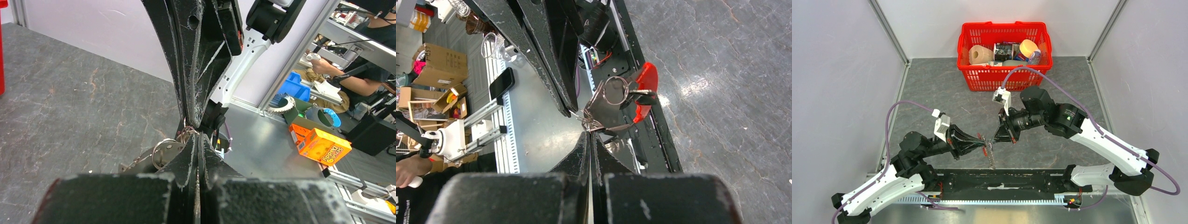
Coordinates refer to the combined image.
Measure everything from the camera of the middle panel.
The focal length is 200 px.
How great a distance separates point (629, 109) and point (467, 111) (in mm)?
2593

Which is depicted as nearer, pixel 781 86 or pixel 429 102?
pixel 781 86

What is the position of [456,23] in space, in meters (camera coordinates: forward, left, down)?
(3.019, 2.073, -1.356)

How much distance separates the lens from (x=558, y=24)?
0.540 ft

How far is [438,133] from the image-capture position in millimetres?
791

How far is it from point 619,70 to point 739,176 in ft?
1.047

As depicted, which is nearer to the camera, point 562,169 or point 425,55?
point 562,169

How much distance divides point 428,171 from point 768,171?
1.184 m

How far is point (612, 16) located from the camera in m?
0.520

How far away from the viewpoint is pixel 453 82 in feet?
8.603

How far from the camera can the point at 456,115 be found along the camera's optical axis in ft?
8.304

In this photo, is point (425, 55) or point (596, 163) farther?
point (425, 55)

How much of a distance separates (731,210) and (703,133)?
0.402 m

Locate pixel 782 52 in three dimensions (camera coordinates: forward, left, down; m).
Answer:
(0.333, -0.315, -0.101)

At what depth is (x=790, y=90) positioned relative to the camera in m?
0.323

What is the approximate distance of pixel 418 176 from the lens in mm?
817

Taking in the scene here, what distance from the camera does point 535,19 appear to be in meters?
0.132
